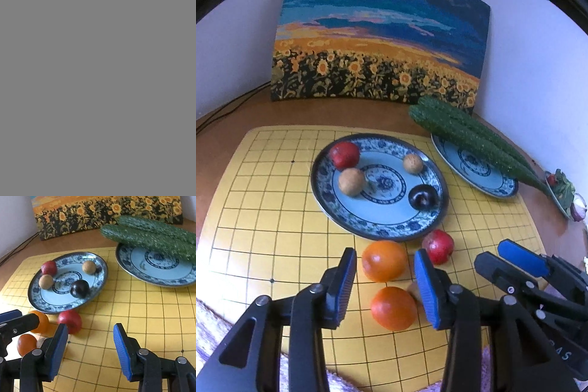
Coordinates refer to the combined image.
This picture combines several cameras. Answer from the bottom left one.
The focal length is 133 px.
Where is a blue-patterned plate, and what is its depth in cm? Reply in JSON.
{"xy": [39, 304], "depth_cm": 20.5}
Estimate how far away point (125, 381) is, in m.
0.115
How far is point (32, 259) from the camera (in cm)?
34.2
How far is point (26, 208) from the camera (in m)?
0.406
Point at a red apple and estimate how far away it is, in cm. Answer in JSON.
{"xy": [70, 320], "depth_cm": 15.2}
